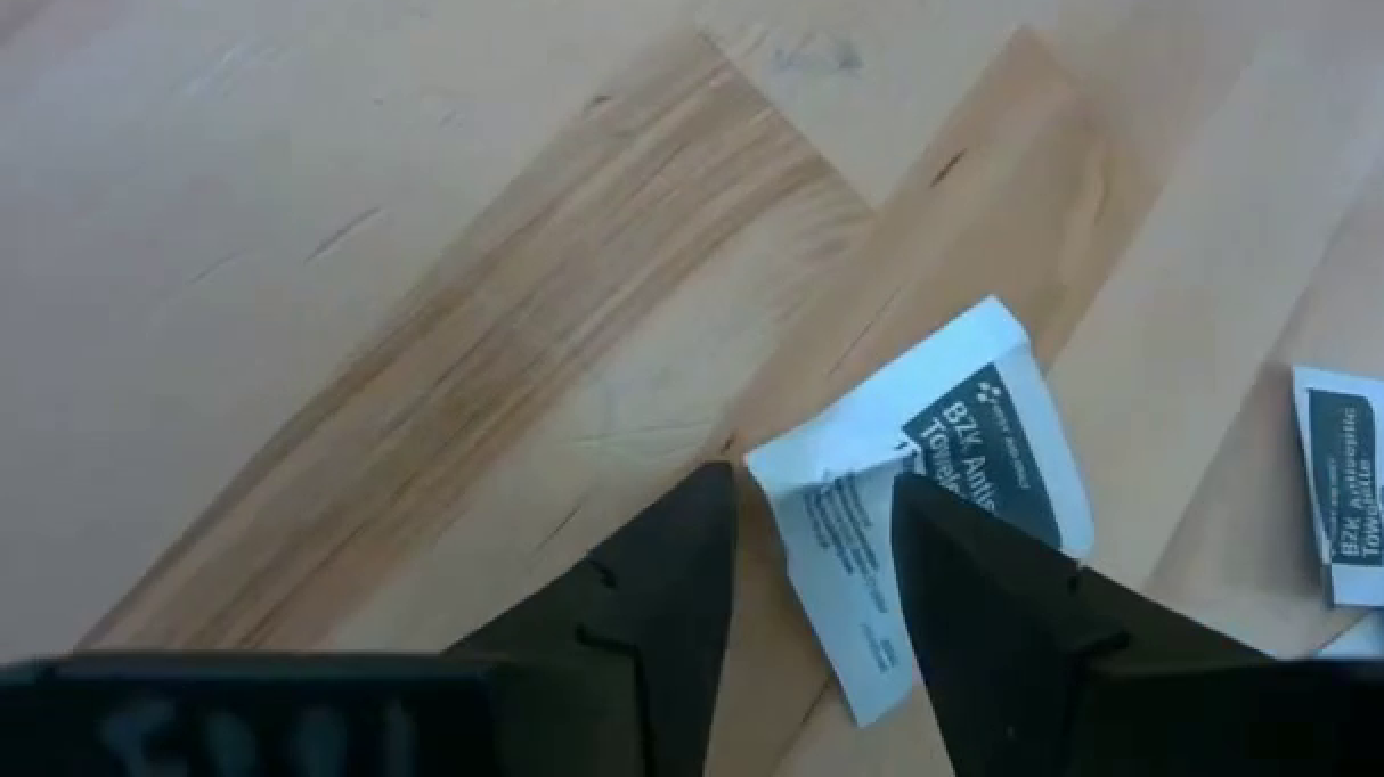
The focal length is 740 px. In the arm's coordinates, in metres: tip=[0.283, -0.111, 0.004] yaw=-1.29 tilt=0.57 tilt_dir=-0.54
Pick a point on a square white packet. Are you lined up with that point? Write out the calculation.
Square white packet: at (858, 554)
Going straight down, the gripper lands at: (799, 500)
Error right in the picture ≈ 0.011 m
Error up in the picture ≈ -0.008 m
Picture right, in the arm's axes = (cos(yaw), sin(yaw)) = (cos(-1.29), sin(-1.29)) = (0.277, -0.961)
Picture up, in the arm's axes = (-sin(yaw), cos(yaw)) = (0.961, 0.277)
Move = error right × picture right + error up × picture up = 0.011 × (0.277, -0.961) + (-0.008) × (0.961, 0.277) = (-0.005, -0.013) m
New position = tip + move = (0.283, -0.111) + (-0.005, -0.013) = (0.278, -0.124) m
Distance to move = √((-0.005)² + (-0.013)²) = 0.014 m
Lined up (within 0.02 m)? 0.014 < 0.02, so yes
